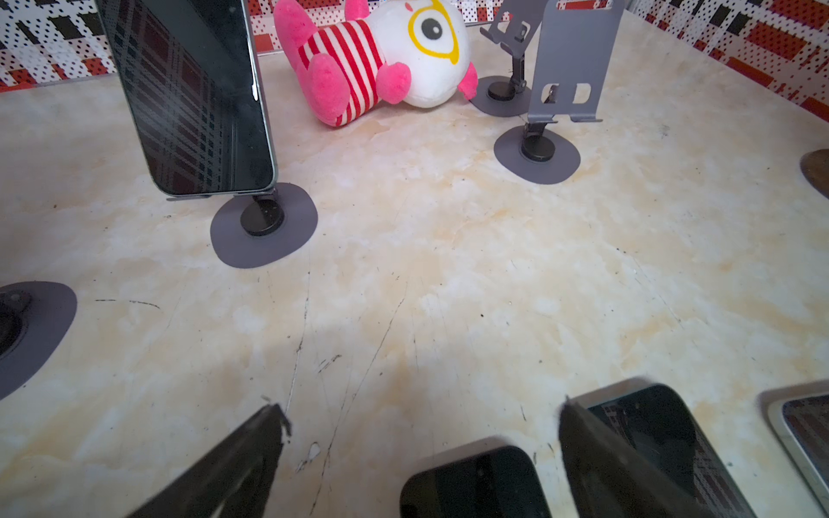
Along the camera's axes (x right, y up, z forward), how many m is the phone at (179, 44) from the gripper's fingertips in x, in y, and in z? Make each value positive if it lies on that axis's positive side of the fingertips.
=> (-0.130, 0.158, 0.064)
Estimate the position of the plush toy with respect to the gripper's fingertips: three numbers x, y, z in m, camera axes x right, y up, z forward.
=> (-0.023, 0.233, 0.188)
